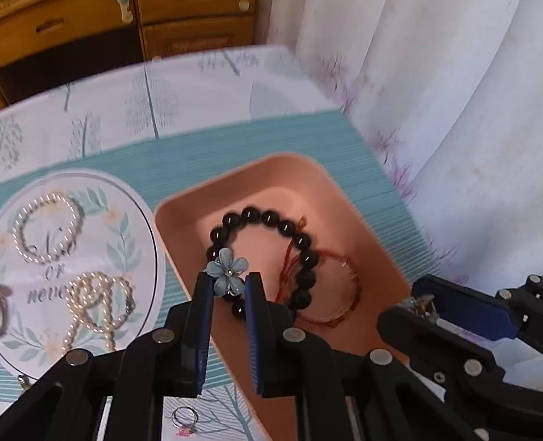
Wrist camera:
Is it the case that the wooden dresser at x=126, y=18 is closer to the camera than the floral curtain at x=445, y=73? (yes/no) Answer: No.
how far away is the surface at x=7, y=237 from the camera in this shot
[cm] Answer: ~18 cm.
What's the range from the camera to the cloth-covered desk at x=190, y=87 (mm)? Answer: ~304 mm.
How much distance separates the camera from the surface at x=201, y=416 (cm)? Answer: ~16 cm.
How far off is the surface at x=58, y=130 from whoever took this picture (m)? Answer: ~0.25 m.
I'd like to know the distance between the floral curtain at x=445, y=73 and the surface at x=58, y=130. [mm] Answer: ~489 mm.
